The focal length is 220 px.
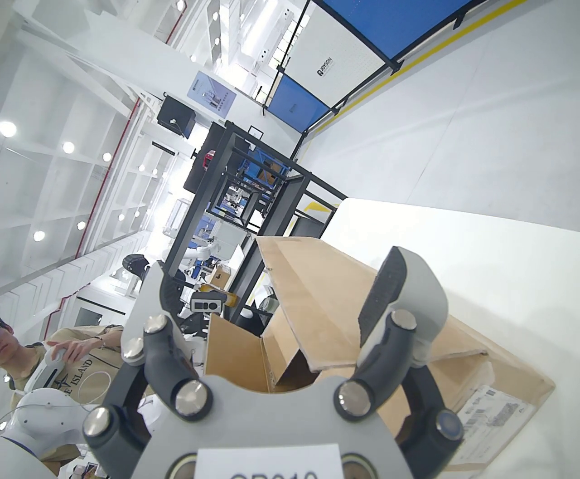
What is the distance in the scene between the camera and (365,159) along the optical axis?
6.598 feet

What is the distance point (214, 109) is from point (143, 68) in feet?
3.912

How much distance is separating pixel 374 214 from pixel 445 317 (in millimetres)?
517

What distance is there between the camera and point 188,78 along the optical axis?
3.266m

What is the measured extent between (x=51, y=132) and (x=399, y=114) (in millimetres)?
4699

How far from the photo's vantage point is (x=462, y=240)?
324 millimetres

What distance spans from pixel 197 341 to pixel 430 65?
103.13 inches

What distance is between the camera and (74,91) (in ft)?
10.364

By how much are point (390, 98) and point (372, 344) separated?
275.1 cm

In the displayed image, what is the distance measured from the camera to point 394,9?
172.8 centimetres

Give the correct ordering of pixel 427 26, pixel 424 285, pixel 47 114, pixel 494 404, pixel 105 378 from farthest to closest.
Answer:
pixel 47 114, pixel 427 26, pixel 105 378, pixel 494 404, pixel 424 285

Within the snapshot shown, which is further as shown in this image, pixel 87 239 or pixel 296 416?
pixel 87 239

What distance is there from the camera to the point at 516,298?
0.777 feet

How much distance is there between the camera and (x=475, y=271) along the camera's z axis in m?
0.292

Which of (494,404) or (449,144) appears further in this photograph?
(449,144)

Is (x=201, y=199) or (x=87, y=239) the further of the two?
(x=87, y=239)

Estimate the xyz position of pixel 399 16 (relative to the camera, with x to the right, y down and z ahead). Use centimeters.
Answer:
(107.3, -202.5, 176.7)

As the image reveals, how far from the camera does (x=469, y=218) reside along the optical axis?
0.327 metres

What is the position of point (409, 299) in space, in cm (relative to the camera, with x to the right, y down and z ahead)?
(4.6, 2.1, 7.8)

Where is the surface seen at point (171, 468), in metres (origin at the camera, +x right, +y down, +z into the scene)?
(-0.024, 0.051, 0.047)

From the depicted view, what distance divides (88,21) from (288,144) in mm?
3450

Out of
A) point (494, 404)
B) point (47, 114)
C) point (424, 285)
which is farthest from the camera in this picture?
point (47, 114)

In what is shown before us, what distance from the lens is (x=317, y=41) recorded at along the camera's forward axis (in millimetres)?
2438
